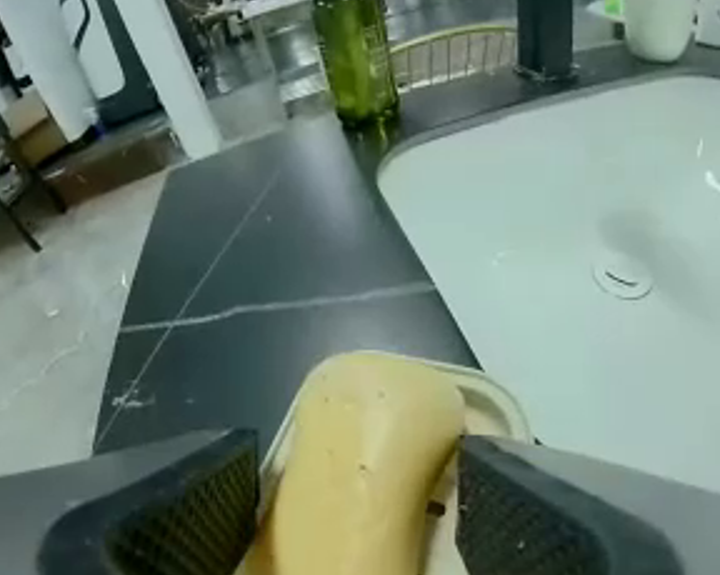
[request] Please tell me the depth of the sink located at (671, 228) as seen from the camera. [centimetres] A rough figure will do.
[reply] 17 centimetres
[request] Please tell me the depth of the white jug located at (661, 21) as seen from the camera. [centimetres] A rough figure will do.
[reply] 28 centimetres
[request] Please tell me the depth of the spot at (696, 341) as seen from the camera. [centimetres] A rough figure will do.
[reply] 13 centimetres
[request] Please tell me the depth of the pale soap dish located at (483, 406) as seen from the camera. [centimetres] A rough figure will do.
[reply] 12 centimetres
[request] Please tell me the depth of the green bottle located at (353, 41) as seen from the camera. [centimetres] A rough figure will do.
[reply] 26 centimetres
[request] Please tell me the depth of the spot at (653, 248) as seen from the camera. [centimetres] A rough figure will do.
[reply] 17 centimetres
